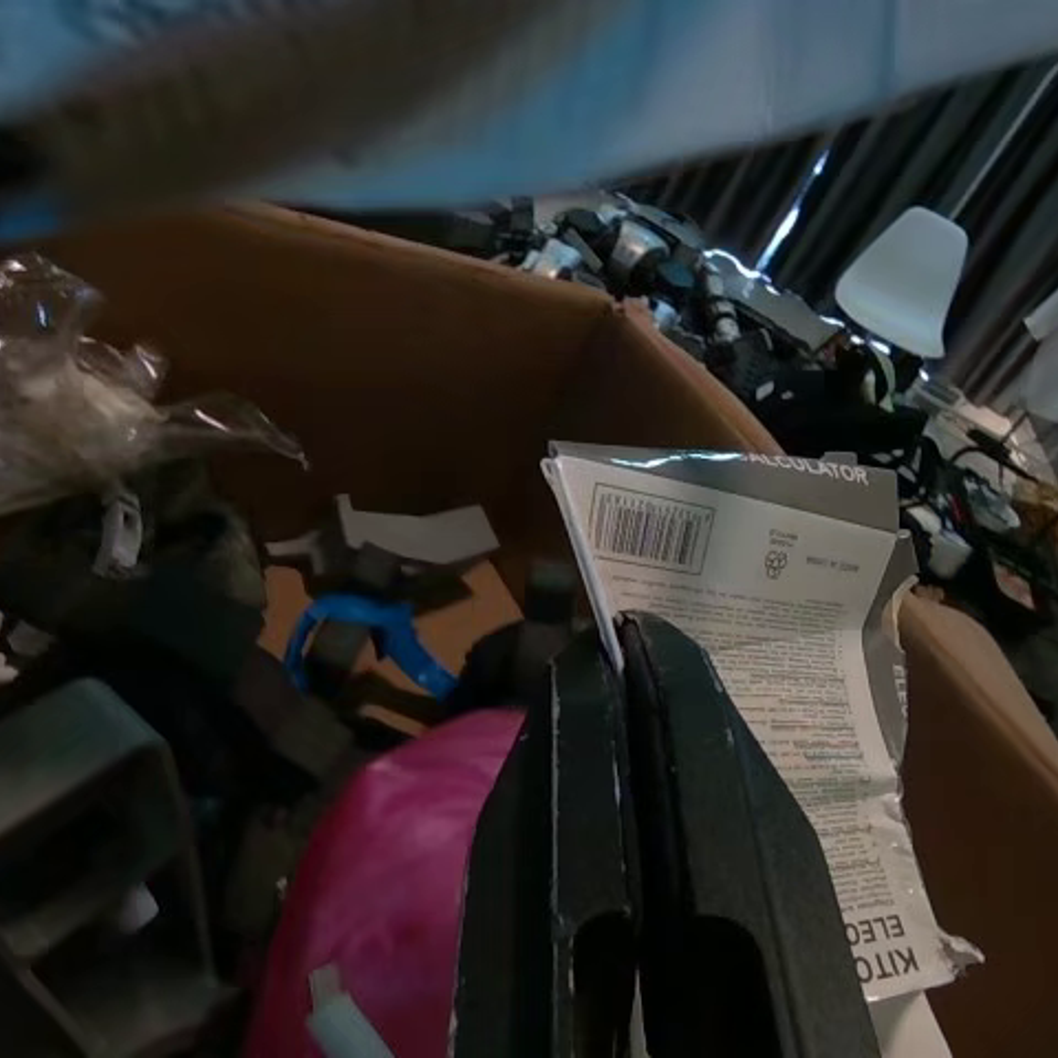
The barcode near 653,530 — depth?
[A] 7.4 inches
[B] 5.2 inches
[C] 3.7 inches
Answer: B
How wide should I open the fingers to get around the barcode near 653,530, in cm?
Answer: 1.0 centimeters.
